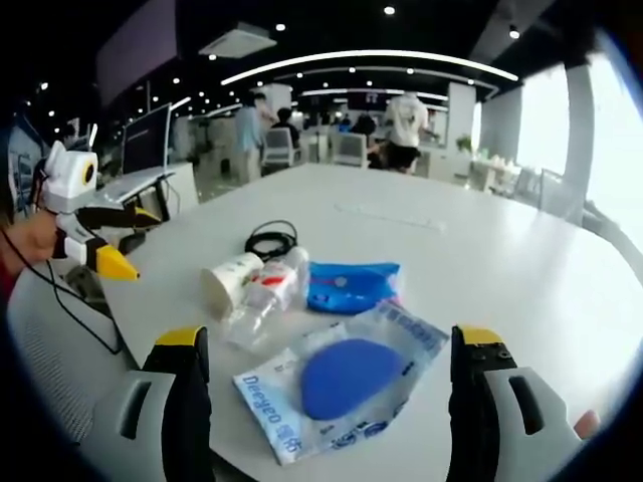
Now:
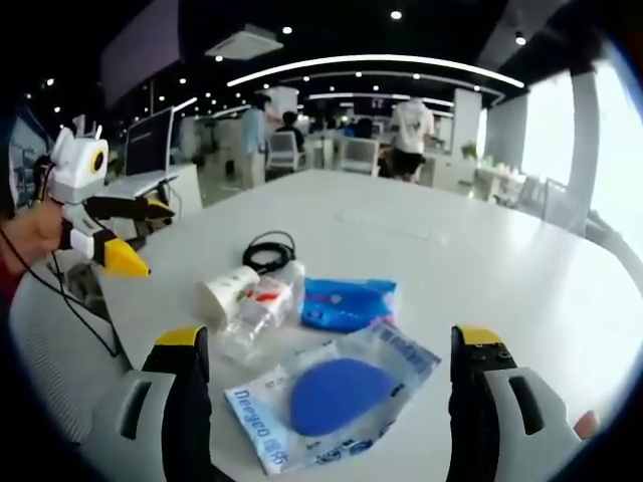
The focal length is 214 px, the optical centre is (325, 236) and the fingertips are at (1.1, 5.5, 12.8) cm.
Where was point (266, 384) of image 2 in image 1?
[275, 368]
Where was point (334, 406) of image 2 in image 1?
[345, 387]
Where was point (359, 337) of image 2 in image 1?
[366, 318]
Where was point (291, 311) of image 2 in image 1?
[297, 295]
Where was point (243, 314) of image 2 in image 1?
[249, 299]
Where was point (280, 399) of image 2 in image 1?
[291, 382]
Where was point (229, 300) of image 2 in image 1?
[234, 285]
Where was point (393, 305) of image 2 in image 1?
[397, 286]
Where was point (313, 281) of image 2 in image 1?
[319, 265]
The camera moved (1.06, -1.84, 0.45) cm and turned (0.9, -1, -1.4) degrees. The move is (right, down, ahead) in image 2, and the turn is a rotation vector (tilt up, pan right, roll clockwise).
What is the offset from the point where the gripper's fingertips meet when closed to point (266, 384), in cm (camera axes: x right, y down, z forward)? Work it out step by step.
In image 1: (275, 368)
Lens distortion: too large to triangulate
Estimated depth ≈ 18.0 cm
Right of the camera ≈ -6.2 cm
Down from the camera ≈ 15.6 cm
From the fingertips = (right, down, depth) - fingertips = (-6.2, 15.6, 18.0) - (1.1, 5.5, 12.8) = (-7.3, 10.1, 5.2) cm
Would closing now pinch that exact spot? no
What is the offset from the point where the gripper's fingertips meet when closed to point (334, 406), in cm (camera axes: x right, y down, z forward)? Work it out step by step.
In image 1: (345, 387)
Lens distortion: too large to triangulate
Estimated depth ≈ 16.2 cm
Right of the camera ≈ 0.8 cm
Down from the camera ≈ 16.8 cm
From the fingertips = (right, down, depth) - fingertips = (0.8, 16.8, 16.2) - (1.1, 5.5, 12.8) = (-0.3, 11.3, 3.4) cm
Would closing now pinch that exact spot? no
